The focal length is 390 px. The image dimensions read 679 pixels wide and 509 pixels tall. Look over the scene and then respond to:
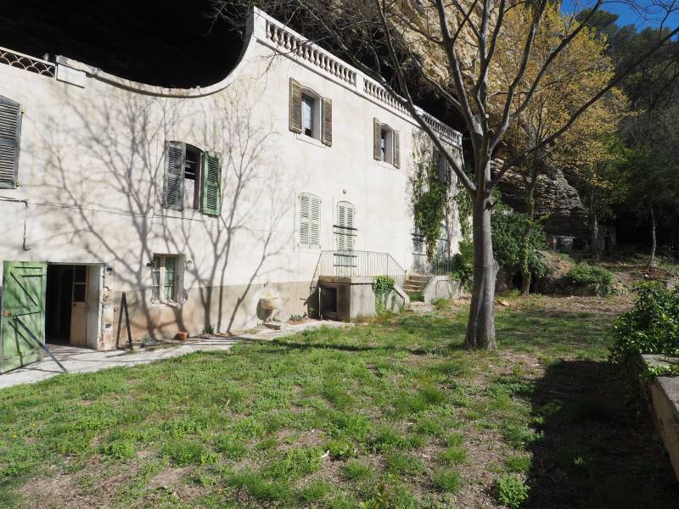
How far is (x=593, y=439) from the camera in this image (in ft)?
12.7

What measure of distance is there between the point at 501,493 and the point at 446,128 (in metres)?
17.6

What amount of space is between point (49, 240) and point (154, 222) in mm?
1921

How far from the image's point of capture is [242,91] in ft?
33.0

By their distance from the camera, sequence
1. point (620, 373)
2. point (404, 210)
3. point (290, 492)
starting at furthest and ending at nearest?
point (404, 210)
point (620, 373)
point (290, 492)

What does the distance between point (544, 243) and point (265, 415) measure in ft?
58.2

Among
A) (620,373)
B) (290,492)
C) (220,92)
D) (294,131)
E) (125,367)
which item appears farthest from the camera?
(294,131)

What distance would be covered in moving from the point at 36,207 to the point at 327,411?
6243 millimetres

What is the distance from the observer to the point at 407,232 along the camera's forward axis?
52.6ft

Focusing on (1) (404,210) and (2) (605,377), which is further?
(1) (404,210)

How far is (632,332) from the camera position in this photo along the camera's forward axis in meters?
4.85

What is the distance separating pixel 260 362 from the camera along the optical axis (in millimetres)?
6633

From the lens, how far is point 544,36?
13516 millimetres

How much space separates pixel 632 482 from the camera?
3.10 metres

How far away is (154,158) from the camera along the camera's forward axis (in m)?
8.48

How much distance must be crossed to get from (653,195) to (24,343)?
1057 inches

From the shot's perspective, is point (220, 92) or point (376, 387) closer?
point (376, 387)

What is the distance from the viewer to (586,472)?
10.9ft

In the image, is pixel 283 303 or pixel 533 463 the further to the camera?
pixel 283 303

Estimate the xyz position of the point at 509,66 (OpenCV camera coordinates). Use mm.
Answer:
(6295, -6955, 14516)

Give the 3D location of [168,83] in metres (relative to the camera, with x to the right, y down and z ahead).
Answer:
(-5.56, -5.56, 12.76)

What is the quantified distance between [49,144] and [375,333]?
24.5 feet

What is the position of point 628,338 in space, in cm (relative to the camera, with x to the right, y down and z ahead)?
(356, 103, 484)
